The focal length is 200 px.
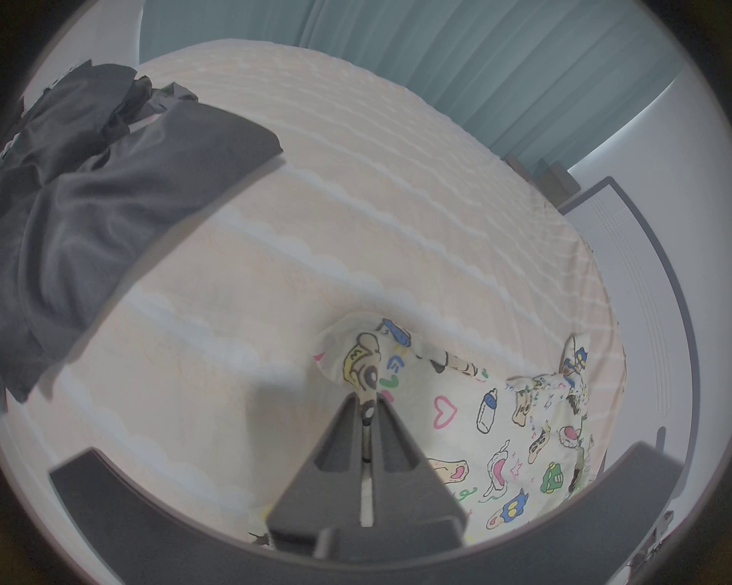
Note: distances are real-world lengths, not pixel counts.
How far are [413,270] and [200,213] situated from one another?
0.172m

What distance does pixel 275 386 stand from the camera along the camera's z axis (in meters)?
0.092

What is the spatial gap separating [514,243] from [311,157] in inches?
14.30

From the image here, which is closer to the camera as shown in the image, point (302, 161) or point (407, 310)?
point (407, 310)

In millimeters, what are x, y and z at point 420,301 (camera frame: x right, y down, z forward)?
(44, 7, 156)

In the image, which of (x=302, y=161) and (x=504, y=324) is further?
(x=504, y=324)

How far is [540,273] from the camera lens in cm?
32.6

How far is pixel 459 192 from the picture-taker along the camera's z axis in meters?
0.280

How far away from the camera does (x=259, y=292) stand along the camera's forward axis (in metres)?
0.110

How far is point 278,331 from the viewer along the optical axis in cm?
10.5

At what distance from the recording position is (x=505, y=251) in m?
0.273

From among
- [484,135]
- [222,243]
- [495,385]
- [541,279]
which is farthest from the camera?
[484,135]

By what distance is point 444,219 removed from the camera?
22.3cm

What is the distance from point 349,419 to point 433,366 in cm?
7.1

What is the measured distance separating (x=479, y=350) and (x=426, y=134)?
45.3 cm

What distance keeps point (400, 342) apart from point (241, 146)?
0.179 meters

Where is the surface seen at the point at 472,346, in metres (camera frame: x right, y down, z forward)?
(0.096, 0.048, 0.160)

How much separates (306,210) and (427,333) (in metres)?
0.135

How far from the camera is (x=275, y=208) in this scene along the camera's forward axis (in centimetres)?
13.6

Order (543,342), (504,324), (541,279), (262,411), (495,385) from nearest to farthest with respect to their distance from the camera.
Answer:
(262,411), (495,385), (504,324), (543,342), (541,279)

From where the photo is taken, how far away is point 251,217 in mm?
126

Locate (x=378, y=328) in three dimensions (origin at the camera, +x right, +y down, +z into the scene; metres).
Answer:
(0.008, 0.020, 0.112)

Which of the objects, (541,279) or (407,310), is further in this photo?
(541,279)
